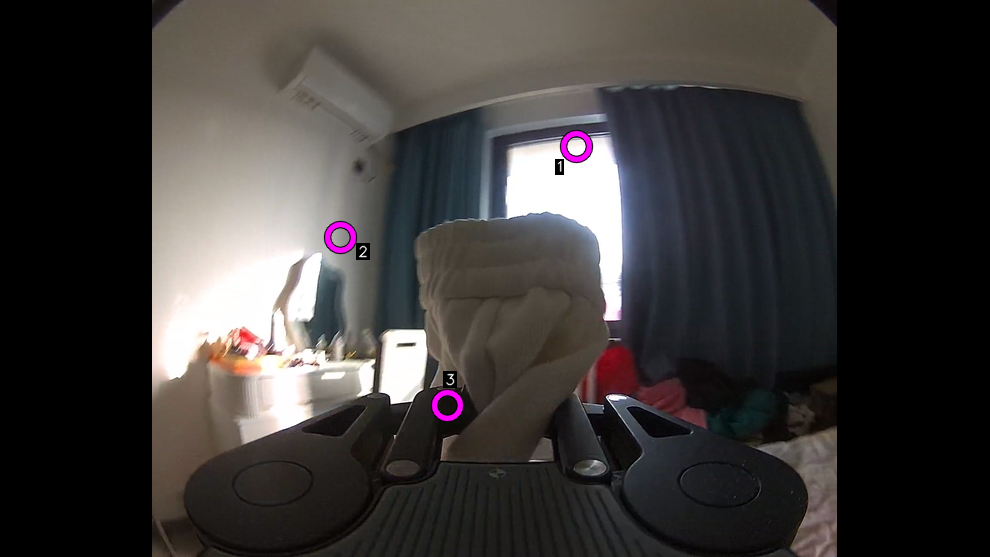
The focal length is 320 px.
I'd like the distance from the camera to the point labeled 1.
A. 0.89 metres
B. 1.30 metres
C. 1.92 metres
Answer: C
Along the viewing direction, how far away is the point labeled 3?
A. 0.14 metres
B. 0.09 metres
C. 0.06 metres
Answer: B
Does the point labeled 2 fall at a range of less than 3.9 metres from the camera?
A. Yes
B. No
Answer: A
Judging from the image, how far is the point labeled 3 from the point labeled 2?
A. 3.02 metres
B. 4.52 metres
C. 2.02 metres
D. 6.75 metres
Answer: C
